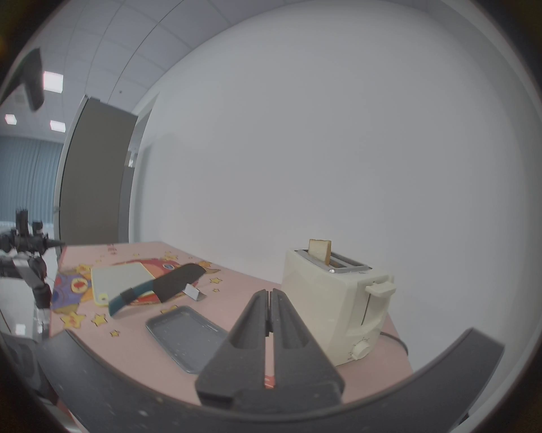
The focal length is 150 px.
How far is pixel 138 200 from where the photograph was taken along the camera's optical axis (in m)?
1.060

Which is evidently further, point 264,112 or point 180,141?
point 180,141

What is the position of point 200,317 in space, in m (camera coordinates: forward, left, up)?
(0.249, 0.147, -0.211)

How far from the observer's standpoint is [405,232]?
1.047ft

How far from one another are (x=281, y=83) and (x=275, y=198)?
1.675 feet

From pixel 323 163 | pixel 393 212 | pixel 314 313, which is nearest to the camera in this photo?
pixel 314 313

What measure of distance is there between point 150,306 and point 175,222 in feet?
1.917

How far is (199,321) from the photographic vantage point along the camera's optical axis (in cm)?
24.2

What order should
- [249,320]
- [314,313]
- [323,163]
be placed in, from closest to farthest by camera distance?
[249,320], [314,313], [323,163]

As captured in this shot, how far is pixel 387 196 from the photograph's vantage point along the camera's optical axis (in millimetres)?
348

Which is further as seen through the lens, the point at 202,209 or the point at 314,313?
the point at 202,209

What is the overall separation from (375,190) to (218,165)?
2.006ft

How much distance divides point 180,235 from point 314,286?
752 millimetres

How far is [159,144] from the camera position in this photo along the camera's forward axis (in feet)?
3.044

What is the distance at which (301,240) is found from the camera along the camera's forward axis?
449mm

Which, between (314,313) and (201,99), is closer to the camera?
(314,313)

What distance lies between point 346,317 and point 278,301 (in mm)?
149

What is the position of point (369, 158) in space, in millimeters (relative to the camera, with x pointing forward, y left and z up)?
(371, -297, 176)

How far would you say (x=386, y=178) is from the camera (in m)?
0.350

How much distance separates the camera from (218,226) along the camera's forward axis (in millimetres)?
595

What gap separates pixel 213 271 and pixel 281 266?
267mm

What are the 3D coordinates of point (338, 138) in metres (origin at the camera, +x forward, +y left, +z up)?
(0.410, -0.217, 0.251)

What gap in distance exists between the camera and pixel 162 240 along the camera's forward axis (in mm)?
813
